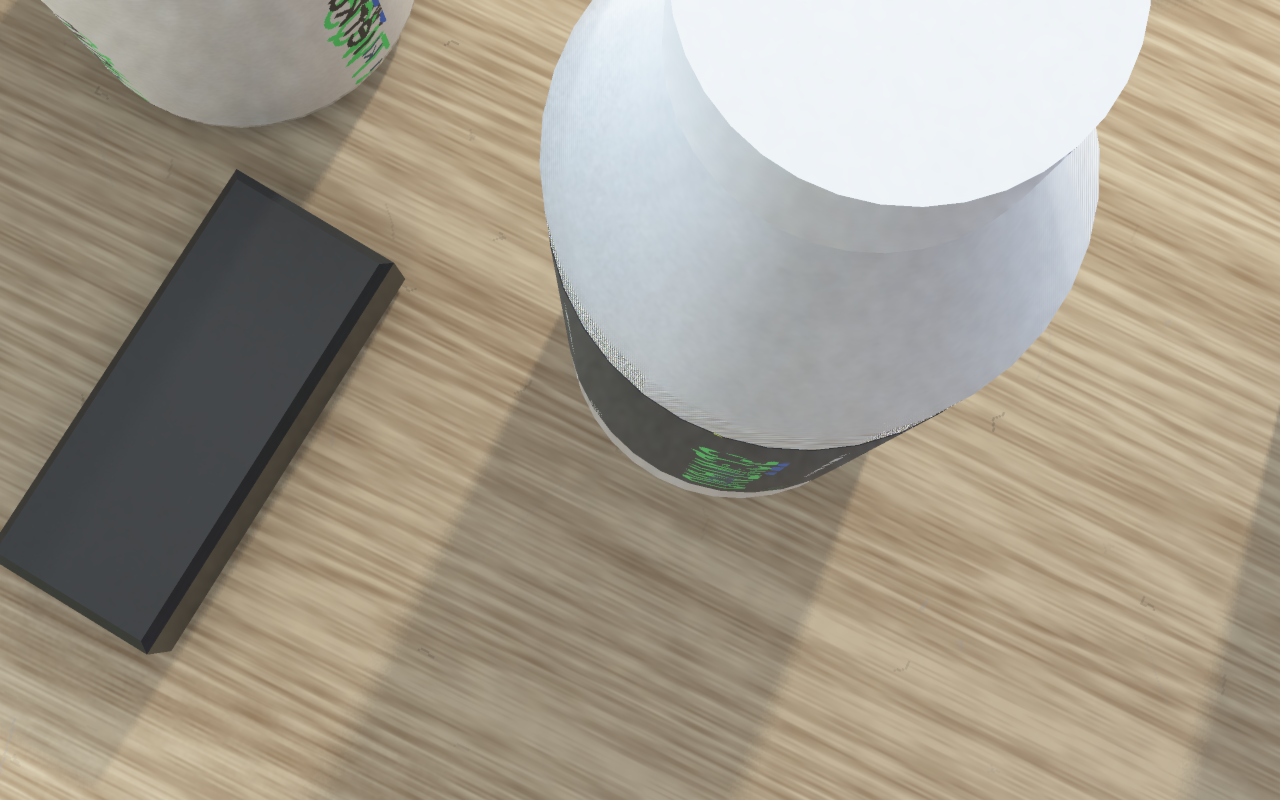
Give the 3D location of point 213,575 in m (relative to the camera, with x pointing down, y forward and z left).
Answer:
(0.025, 0.219, 0.061)

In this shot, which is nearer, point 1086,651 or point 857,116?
point 857,116

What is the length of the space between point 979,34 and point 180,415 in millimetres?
147

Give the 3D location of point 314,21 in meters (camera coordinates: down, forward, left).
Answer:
(-0.050, 0.200, 0.043)

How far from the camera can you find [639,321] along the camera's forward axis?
0.128 m

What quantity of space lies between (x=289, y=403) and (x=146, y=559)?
0.029m

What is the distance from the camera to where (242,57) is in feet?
0.655

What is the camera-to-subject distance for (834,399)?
12.7 cm

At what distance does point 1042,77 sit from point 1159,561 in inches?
5.86

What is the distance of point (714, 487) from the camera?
207mm

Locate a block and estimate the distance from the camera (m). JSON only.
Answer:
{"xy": [198, 415], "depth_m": 0.212}

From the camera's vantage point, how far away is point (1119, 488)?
0.744 feet

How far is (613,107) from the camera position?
0.120 meters

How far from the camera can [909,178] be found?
0.304 feet

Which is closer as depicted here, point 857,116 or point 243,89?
point 857,116

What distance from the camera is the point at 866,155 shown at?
0.304 feet

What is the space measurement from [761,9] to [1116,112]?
156 mm
